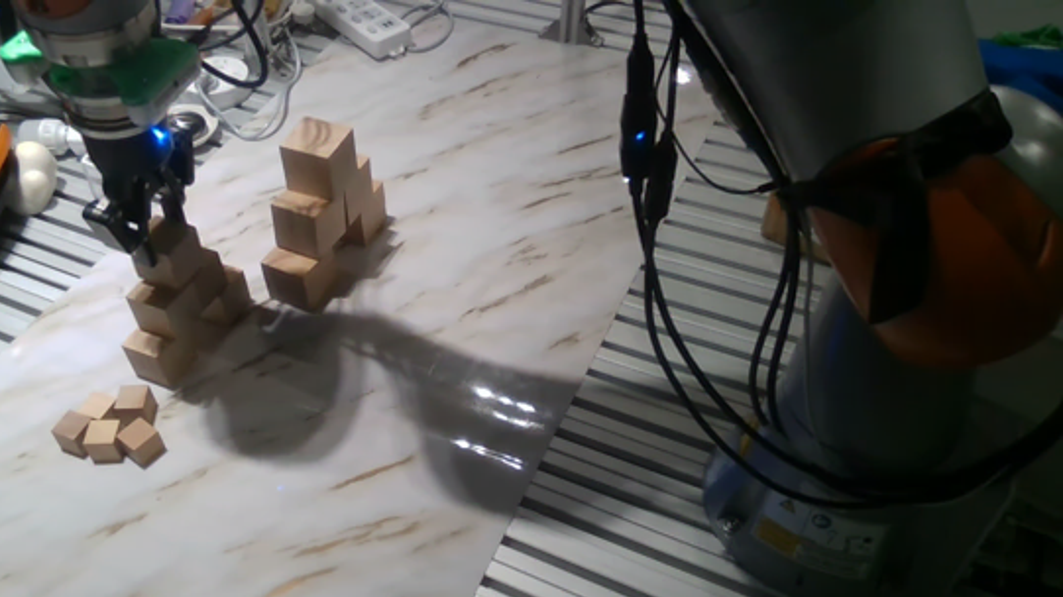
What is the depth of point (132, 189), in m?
0.820
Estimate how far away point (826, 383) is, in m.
0.674
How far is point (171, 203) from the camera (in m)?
0.902
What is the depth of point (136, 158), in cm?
78.2
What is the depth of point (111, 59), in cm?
69.8
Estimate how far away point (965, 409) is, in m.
0.650
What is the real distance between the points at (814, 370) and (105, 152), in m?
0.606
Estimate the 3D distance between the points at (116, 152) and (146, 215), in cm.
8.3
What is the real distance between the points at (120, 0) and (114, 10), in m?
0.008
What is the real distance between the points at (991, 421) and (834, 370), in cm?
11.9
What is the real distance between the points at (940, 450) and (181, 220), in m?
0.706
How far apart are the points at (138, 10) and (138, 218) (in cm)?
21.6
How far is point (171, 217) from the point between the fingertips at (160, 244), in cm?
3.1
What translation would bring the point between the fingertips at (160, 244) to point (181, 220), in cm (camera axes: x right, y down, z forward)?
2.1, -2.4, 0.2
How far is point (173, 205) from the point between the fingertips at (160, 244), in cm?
4.4
